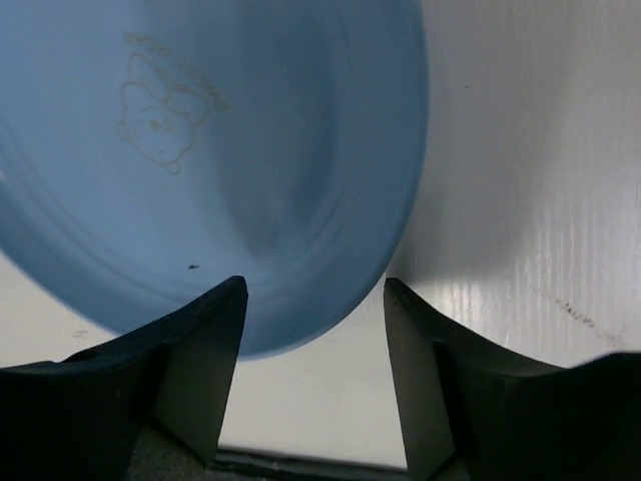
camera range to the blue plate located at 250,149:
14.1 centimetres
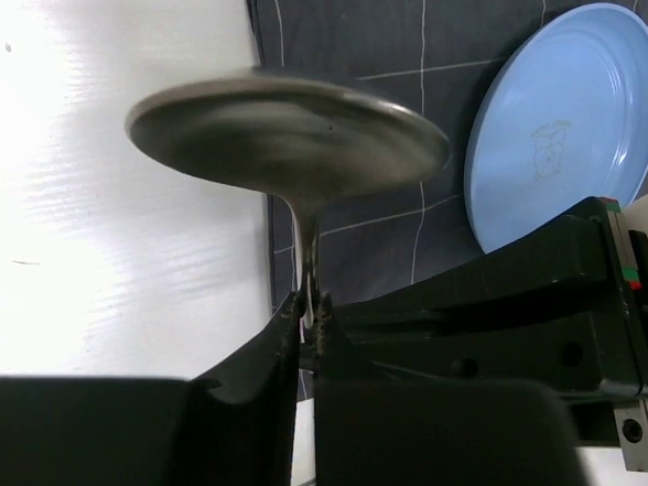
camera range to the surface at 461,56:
27.5 centimetres
